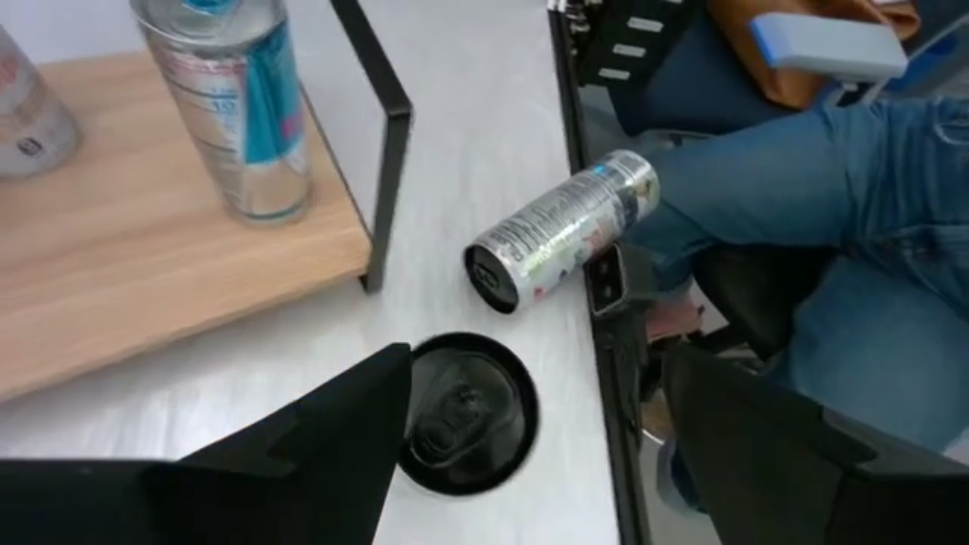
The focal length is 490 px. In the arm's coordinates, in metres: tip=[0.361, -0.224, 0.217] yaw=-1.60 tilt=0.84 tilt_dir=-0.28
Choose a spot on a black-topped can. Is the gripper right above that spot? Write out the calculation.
Black-topped can: pixel (461, 412)
Spot straight below the gripper: (472, 412)
Gap right in the image ~ -0.004 m
Gap up in the image ~ 0.000 m
Image right, in the arm's axes = (cos(yaw), sin(yaw)) = (cos(-1.60), sin(-1.60)) = (-0.029, -1.000)
Image up, in the arm's axes = (-sin(yaw), cos(yaw)) = (1.000, -0.029)
Move = gap right * image right + gap up * image up = -0.004 * (-0.029, -1.000) + 0.000 * (1.000, -0.029) = (0.000, 0.004) m
Goal = tip + move = (0.361, -0.224) + (0.000, 0.004) = (0.361, -0.220) m
Distance to move = sqrt(0.000**2 + 0.004**2) = 0.004 m
Lined up (within 0.02 m)? 0.004 < 0.02, so yes
